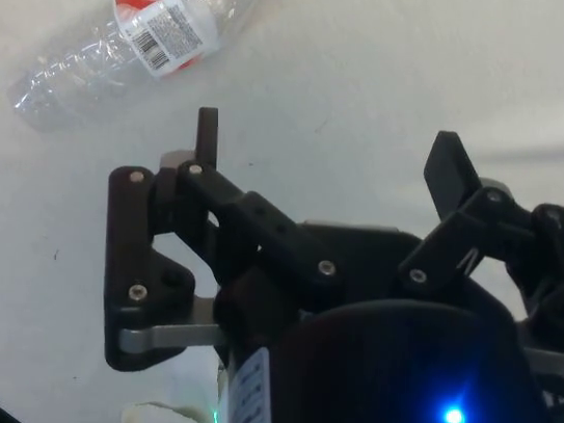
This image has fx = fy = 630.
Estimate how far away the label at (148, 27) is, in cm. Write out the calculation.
Actual size ≈ 4.6 cm
Endpoints: (125, 39), (185, 10)
Size in pixels = √((185 − 125)² + (39 − 10)²) = 67 px
Distance from the camera = focal length × actual size / size in pixels = 630 × 4.6 / 67 = 43.3 cm
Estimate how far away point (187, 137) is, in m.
0.56
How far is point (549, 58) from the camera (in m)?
0.53
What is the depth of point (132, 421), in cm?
84.6
